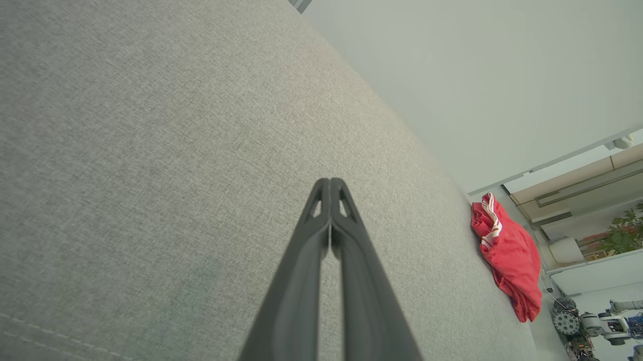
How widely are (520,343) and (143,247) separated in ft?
1.870

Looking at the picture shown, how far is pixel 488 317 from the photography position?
34.2 centimetres

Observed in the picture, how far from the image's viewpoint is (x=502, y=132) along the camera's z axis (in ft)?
2.590

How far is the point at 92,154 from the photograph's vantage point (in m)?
0.125

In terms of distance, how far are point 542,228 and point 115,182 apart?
4584 millimetres

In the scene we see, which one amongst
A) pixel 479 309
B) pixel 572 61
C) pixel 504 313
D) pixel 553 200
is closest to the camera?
pixel 479 309

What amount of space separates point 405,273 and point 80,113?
11.21 inches

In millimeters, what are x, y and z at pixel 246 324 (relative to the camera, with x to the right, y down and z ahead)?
(-49, 98, 152)

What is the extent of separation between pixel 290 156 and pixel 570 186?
393.7 centimetres

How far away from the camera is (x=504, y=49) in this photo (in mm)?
638

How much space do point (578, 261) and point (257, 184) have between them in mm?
4724

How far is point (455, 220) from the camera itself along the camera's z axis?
39.8cm

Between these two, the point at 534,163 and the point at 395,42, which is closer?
the point at 395,42

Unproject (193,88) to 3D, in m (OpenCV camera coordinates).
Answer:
(-0.094, -0.059, 0.175)

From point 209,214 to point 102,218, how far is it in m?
0.053

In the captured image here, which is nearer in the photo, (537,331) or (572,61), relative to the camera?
(572,61)

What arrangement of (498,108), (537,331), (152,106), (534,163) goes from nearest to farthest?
(152,106)
(498,108)
(534,163)
(537,331)

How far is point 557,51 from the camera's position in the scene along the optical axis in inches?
23.84

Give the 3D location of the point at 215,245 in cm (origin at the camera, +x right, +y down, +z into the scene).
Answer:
(-6.7, 4.7, 15.0)

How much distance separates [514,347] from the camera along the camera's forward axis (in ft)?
1.226

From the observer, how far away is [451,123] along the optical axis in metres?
0.814

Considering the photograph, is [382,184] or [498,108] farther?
[498,108]

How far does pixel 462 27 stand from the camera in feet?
2.072
